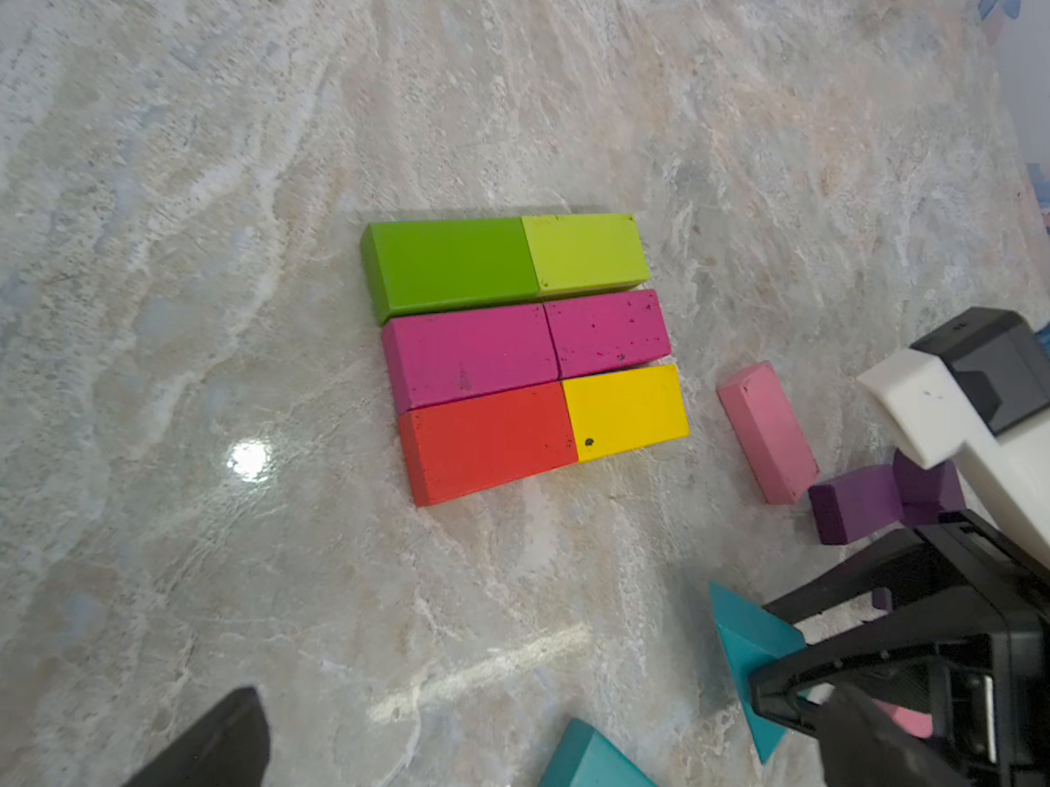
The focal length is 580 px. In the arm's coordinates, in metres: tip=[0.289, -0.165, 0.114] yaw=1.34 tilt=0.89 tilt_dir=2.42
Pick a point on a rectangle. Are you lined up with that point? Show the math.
Rectangle: pixel (487, 441)
Spot straight below the gripper: (380, 642)
Gap right in the picture ~ 0.027 m
Gap up in the picture ~ 0.059 m
Picture right, in the arm's axes = (cos(yaw), sin(yaw)) = (cos(1.34), sin(1.34)) = (0.229, 0.973)
Picture up, in the arm's axes = (-sin(yaw), cos(yaw)) = (-0.973, 0.229)
Move = gap right * picture right + gap up * picture up = 0.027 * (0.229, 0.973) + 0.059 * (-0.973, 0.229) = (-0.051, 0.040) m
New position = tip + move = (0.289, -0.165) + (-0.051, 0.040) = (0.238, -0.125) m
Length of the move = sqrt((-0.051)**2 + 0.040**2) = 0.065 m
Lined up (within 0.02 m)? 0.065 >= 0.02, so no
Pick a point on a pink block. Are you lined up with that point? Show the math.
Pink block: pixel (752, 395)
Spot straight below the gripper: (380, 642)
Gap right in the picture ~ 0.165 m
Gap up in the picture ~ 0.093 m
Picture right, in the arm's axes = (cos(yaw), sin(yaw)) = (cos(1.34), sin(1.34)) = (0.229, 0.973)
Picture up, in the arm's axes = (-sin(yaw), cos(yaw)) = (-0.973, 0.229)
Move = gap right * picture right + gap up * picture up = 0.165 * (0.229, 0.973) + 0.093 * (-0.973, 0.229) = (-0.053, 0.182) m
New position = tip + move = (0.289, -0.165) + (-0.053, 0.182) = (0.236, 0.017) m
Length of the move = sqrt((-0.053)**2 + 0.182**2) = 0.190 m
Lined up (within 0.02 m)? 0.190 >= 0.02, so no
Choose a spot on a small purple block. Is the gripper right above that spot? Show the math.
Small purple block: pixel (855, 502)
Spot straight below the gripper: (380, 642)
Gap right in the picture ~ 0.237 m
Gap up in the picture ~ 0.049 m
Picture right, in the arm's axes = (cos(yaw), sin(yaw)) = (cos(1.34), sin(1.34)) = (0.229, 0.973)
Picture up, in the arm's axes = (-sin(yaw), cos(yaw)) = (-0.973, 0.229)
Move = gap right * picture right + gap up * picture up = 0.237 * (0.229, 0.973) + 0.049 * (-0.973, 0.229) = (0.007, 0.242) m
New position = tip + move = (0.289, -0.165) + (0.007, 0.242) = (0.296, 0.077) m
Length of the move = sqrt(0.007**2 + 0.242**2) = 0.242 m
Lined up (within 0.02 m)? 0.242 >= 0.02, so no
